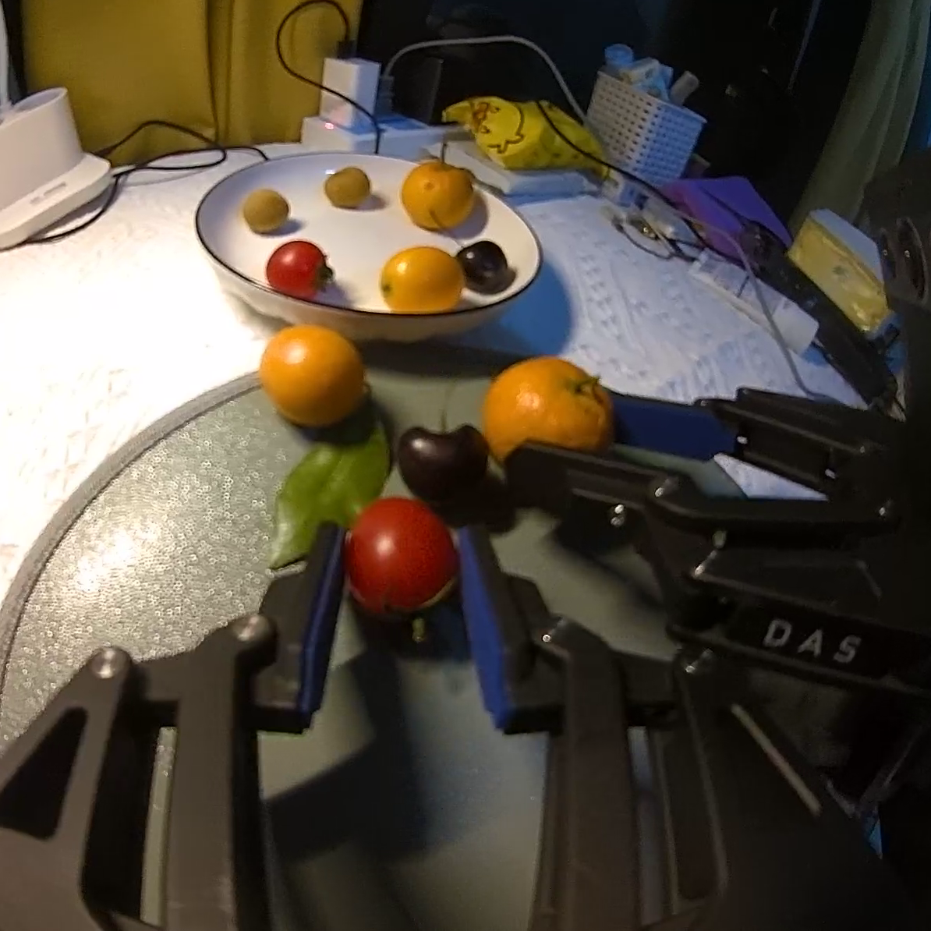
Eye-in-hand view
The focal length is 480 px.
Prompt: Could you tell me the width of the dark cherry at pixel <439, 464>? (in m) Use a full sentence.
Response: The real-world width of the dark cherry at pixel <439, 464> is close to 0.026 m.

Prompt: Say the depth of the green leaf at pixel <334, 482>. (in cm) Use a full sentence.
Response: The z-distance from the camera to the green leaf at pixel <334, 482> is 15.0 cm.

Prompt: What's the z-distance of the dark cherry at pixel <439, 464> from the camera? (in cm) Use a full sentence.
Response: Seen from the camera, the dark cherry at pixel <439, 464> lies at a depth of 13.6 cm.

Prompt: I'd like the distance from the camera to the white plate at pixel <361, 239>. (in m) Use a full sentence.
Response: The distance between the lens and the white plate at pixel <361, 239> is 0.250 m.

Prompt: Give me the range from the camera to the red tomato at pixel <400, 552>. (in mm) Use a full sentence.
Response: The red tomato at pixel <400, 552> has a depth from the camera of 111 mm.

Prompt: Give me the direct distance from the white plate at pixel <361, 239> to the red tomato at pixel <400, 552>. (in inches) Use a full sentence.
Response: Measured in 3D, the distance from the white plate at pixel <361, 239> to the red tomato at pixel <400, 552> is 7.6 in.

